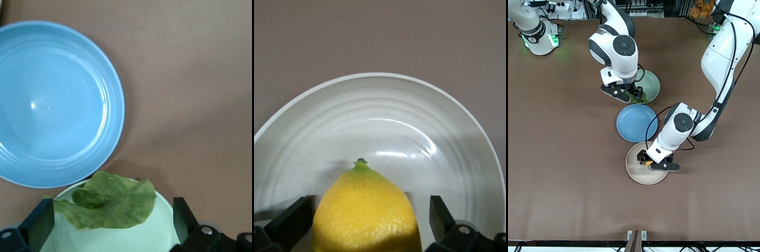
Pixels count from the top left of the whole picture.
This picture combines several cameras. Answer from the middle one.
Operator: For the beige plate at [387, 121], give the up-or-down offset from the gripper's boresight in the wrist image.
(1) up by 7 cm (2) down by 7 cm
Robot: 1
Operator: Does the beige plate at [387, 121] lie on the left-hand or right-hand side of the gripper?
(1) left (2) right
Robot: 2
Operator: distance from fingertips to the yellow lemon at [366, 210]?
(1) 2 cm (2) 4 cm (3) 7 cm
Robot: 3
